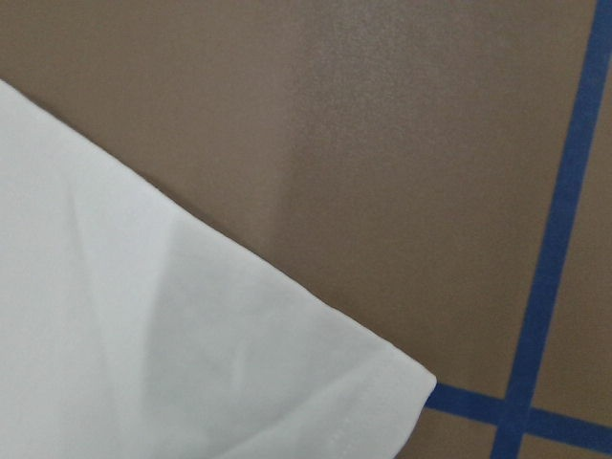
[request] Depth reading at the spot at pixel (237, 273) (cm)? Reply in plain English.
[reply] I'd say 16.5 cm.
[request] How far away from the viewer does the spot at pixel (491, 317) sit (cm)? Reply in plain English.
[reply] 16.7 cm from the camera.
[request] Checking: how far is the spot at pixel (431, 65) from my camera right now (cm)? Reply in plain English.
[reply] 17.2 cm, roughly.
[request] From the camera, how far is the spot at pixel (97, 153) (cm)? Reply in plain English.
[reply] Estimated at 17.0 cm.
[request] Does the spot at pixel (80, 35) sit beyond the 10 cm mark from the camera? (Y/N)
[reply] Y
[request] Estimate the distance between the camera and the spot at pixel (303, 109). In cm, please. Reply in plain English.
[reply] Roughly 17.1 cm.
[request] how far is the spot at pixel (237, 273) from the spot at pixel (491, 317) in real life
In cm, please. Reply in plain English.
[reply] The distance is about 9.7 cm.
